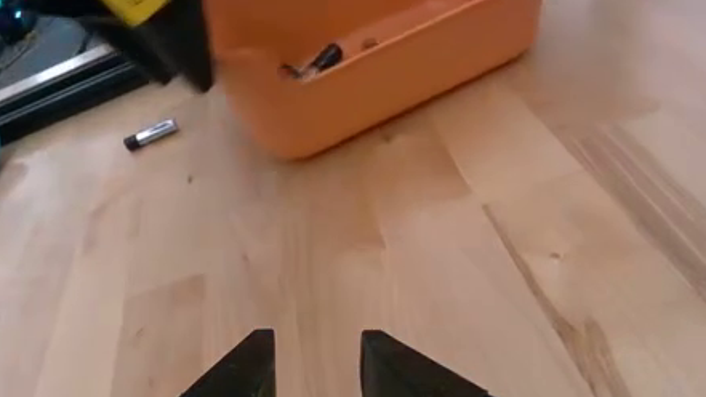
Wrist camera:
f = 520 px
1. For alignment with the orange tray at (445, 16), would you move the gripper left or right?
Right
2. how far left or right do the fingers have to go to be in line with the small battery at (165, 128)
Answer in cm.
10.0 cm to the left
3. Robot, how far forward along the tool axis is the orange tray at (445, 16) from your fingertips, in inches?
7.8 in
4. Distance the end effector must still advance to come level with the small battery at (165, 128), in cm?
31.1 cm
